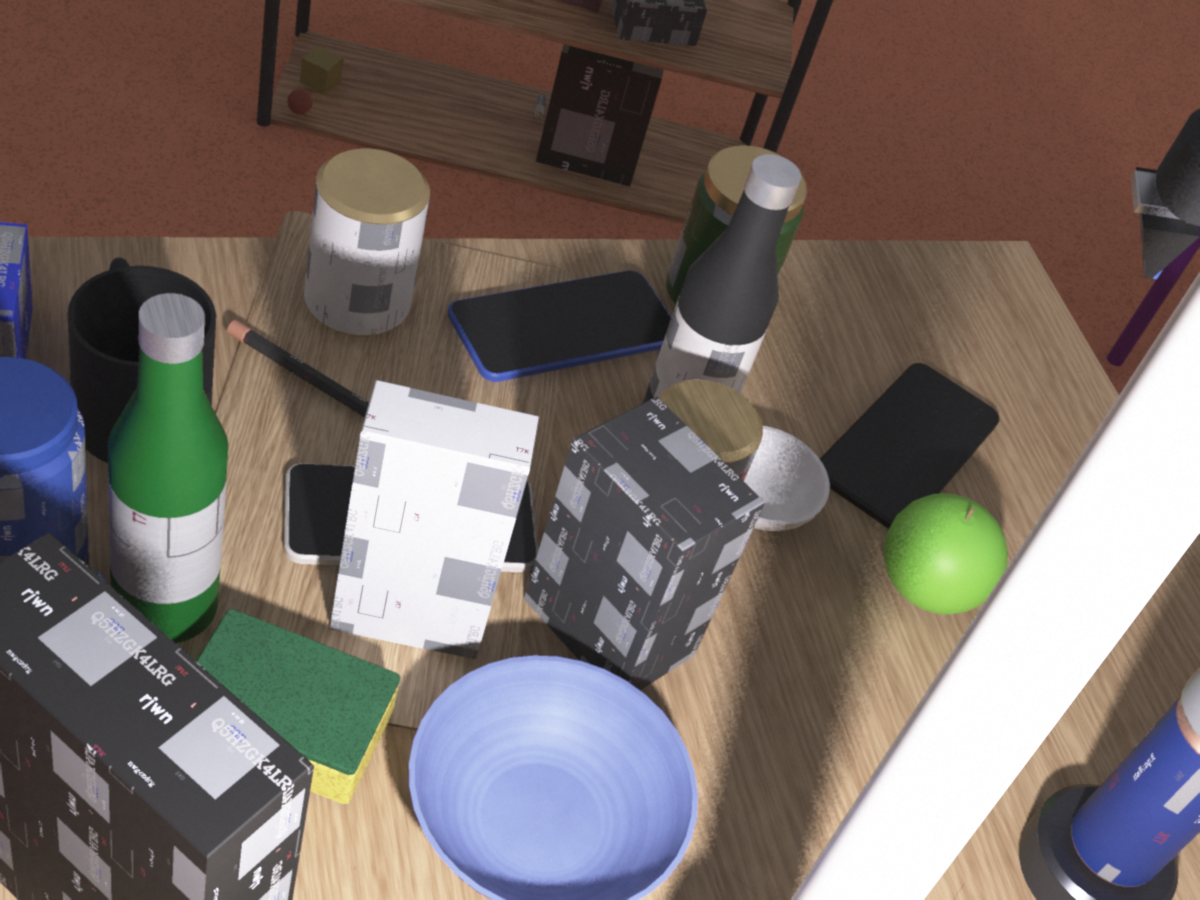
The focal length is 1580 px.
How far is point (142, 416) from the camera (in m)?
0.775
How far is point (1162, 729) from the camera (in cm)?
81.7
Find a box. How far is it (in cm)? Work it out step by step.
Location: (640, 544)
Edge pixels: (554, 500), (728, 580)
Apparent span = sqrt((728 - 554)^2 + (580 - 500)^2) = 192 px
Actual span: about 10.9 cm
Distance from the camera = focal length * actual span / apparent span = 1580 * 10.9 / 192 = 89.7 cm
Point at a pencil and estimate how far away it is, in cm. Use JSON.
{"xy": [298, 367], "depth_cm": 104.1}
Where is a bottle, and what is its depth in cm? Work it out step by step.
Location: (168, 477)
Edge pixels: (108, 464), (226, 471)
Apparent span = sqrt((226 - 108)^2 + (471 - 464)^2) = 118 px
Actual span: about 5.8 cm
Distance from the camera = focal length * actual span / apparent span = 1580 * 5.8 / 118 = 77.7 cm
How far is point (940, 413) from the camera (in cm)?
115.3
